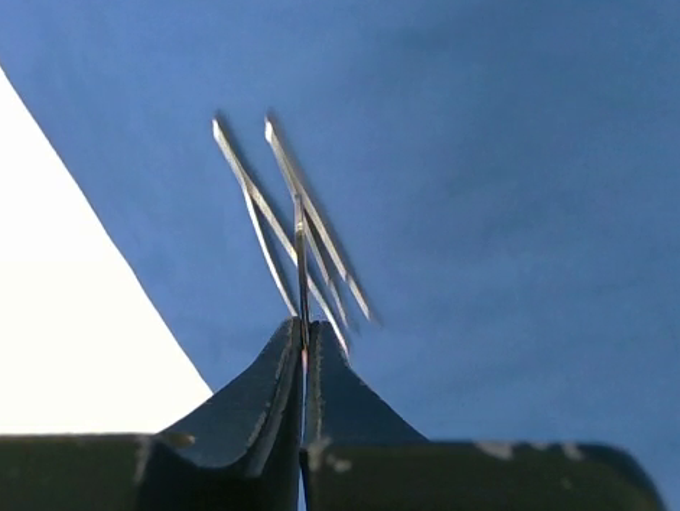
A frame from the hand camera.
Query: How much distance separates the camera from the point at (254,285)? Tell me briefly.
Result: That's 11.4 inches.
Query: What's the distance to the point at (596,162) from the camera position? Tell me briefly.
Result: About 9.2 inches.
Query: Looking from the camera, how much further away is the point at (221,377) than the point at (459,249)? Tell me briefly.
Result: 2.4 inches farther.
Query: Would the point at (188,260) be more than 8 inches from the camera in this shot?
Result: yes
